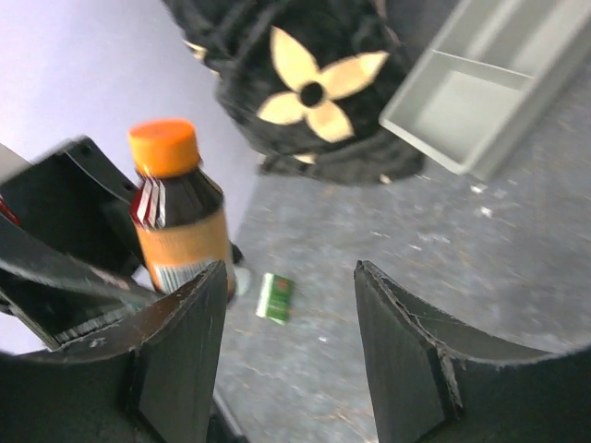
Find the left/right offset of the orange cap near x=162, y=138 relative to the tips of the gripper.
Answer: 0.054 m to the left or so.
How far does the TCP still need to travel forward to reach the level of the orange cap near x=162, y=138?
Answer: It's 0.050 m.
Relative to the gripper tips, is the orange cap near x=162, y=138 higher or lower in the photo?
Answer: The orange cap near x=162, y=138 is higher in the photo.
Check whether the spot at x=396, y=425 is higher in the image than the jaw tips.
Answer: No.
